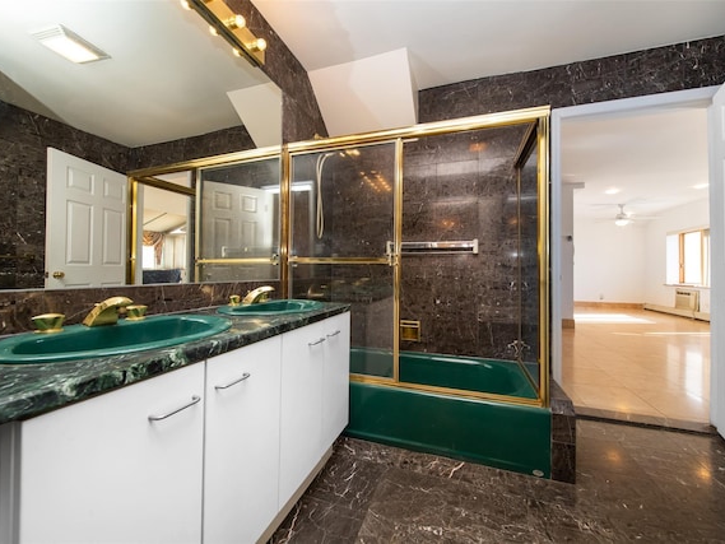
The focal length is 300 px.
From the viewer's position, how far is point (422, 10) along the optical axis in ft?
5.76

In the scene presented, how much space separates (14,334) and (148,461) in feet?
2.03

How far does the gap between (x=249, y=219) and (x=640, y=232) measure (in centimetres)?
961

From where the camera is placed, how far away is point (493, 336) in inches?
93.2

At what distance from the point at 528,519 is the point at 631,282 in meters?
8.88

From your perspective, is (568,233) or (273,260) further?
(568,233)

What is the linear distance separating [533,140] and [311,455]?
204cm

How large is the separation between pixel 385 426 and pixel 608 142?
3.86 m

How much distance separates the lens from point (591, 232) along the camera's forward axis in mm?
7683

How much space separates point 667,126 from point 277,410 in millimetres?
4355

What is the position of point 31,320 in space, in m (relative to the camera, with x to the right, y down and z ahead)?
(-0.97, 0.14, 0.91)

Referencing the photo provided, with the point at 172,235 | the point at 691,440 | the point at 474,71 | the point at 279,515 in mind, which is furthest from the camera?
the point at 474,71

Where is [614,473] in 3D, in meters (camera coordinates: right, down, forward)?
(1.25, 1.00, 1.46)

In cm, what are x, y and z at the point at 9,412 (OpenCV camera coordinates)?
(-49, 19, 43)

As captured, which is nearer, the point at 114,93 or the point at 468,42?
the point at 114,93

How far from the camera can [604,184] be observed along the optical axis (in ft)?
15.7

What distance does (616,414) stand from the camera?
6.51 feet

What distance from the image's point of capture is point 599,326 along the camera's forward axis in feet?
17.1

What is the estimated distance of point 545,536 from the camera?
3.68 feet

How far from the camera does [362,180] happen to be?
2442 mm

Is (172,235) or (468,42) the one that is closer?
(172,235)

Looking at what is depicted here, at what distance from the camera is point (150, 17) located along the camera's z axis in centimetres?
129

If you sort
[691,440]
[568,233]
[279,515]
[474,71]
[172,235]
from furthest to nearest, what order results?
[568,233] → [474,71] → [691,440] → [172,235] → [279,515]
